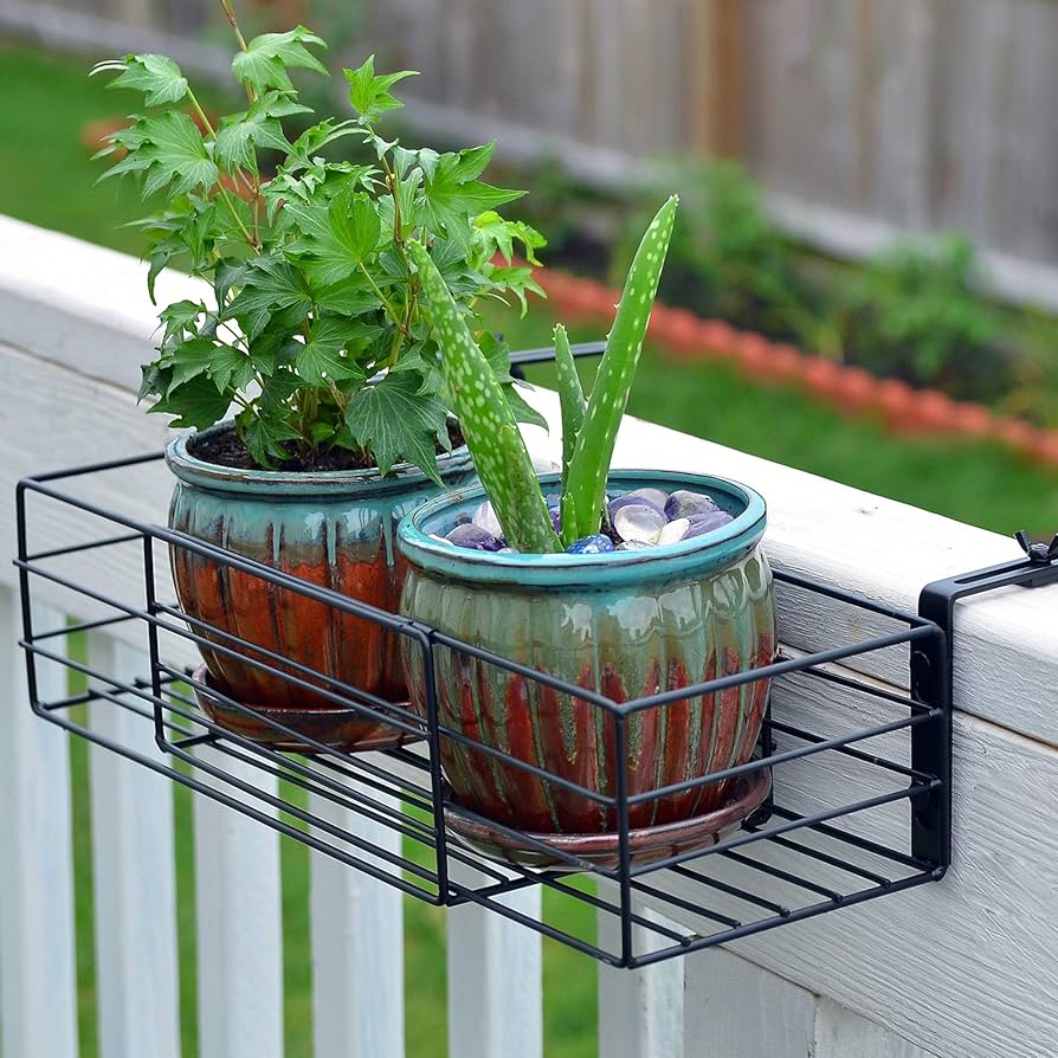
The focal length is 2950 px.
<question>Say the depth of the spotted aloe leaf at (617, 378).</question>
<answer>1.22 m or so.</answer>
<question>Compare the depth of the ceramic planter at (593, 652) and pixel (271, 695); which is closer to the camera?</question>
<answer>The ceramic planter at (593, 652), it seems.</answer>
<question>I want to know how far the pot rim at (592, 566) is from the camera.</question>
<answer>Looks like 1.19 m.</answer>
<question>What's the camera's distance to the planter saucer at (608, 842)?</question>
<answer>I'd estimate 1.22 m.</answer>
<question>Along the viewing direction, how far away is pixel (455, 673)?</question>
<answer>1.23 m from the camera.</answer>
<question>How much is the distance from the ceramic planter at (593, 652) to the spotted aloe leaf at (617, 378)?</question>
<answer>It comes to 0.12 m.</answer>
